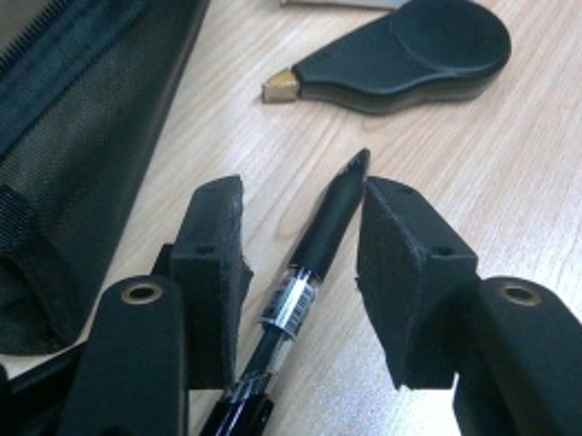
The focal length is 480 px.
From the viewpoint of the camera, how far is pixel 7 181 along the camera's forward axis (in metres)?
0.09

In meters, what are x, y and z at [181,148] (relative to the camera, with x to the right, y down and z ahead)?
(-0.040, -0.025, 0.171)

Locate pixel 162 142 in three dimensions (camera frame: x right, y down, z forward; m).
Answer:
(-0.047, -0.028, 0.172)

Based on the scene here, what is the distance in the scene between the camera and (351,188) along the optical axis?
0.526ft

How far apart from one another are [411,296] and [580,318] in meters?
0.10

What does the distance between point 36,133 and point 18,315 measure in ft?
0.15

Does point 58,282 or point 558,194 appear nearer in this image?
point 58,282

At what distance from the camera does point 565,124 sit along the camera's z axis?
197mm

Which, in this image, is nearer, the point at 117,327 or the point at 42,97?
the point at 117,327

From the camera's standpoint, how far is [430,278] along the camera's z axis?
0.08m

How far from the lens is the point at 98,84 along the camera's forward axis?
9.9 cm

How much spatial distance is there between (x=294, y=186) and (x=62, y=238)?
0.09m

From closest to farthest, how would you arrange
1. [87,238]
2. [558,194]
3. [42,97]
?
1. [42,97]
2. [87,238]
3. [558,194]

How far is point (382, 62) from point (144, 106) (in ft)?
0.34

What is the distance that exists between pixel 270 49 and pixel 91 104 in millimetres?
118

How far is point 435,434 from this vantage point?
0.432 feet

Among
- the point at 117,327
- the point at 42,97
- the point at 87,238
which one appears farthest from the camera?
the point at 87,238

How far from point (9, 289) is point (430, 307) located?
3.32 inches

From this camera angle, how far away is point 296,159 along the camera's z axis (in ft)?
0.57

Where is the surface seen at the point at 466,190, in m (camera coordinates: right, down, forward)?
(0.062, -0.010, 0.175)

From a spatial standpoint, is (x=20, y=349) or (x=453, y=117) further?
(x=453, y=117)

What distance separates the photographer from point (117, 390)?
54 millimetres

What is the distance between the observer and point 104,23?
0.10 metres
